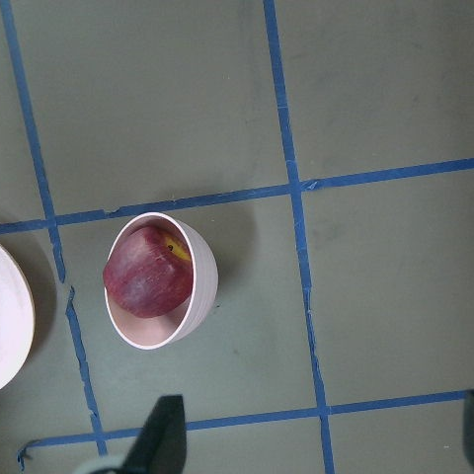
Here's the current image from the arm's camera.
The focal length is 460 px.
[request] Determine how far the end effector tips are from the bowl at pixel (145, 333). In m, please. Digits only.
[reply] 0.293
[request] How far must the end effector travel sideways and vertically to aim directly at the apple? In m, please. Digits only. Count right and up as positive.
[reply] [-0.132, +0.005]
[request] How far in front of the tool tip does the apple sit along the gripper's pointing direction, ignoring sideways offset? In m, please. Digits only.
[reply] 0.230
